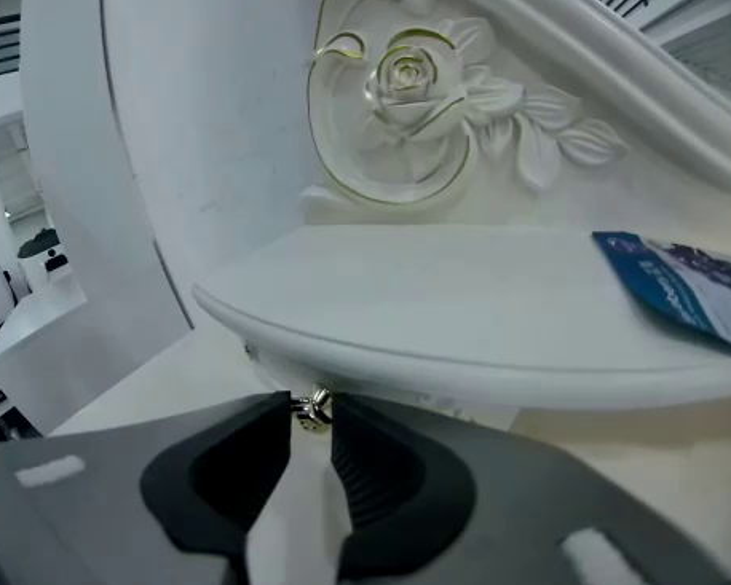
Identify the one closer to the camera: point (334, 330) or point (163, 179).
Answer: Point (334, 330).
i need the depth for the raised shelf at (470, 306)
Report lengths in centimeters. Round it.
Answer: 9 centimetres.
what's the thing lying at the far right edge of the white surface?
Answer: it's a blue and white printed item that looks like a leaflet or packet.
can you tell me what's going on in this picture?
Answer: a gripper with black tips is closing around a small shiny knob below a curved white tabletop, with a carved rose decoration on the white panel behind it.
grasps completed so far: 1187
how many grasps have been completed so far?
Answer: 1187 grasps have been completed so far.
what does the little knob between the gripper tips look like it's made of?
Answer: shiny gold-toned metal
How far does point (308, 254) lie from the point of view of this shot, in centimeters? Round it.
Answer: 15 centimetres.
